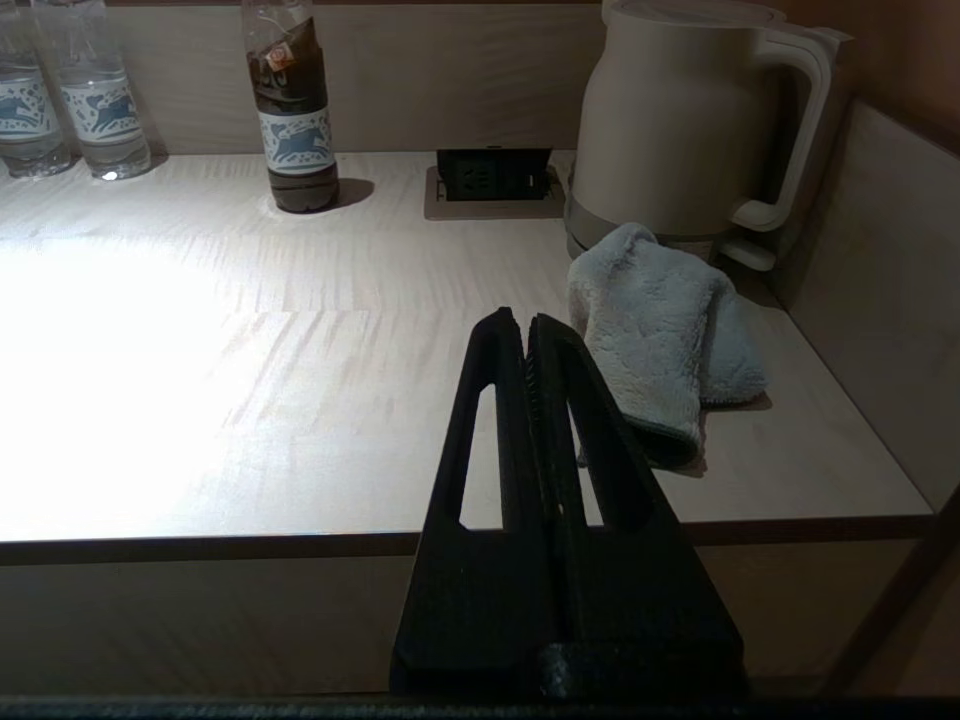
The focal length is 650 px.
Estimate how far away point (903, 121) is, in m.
0.349
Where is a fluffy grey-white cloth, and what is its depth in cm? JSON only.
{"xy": [656, 318], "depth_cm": 37.6}
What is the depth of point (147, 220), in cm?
60.2
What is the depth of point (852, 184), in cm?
38.7
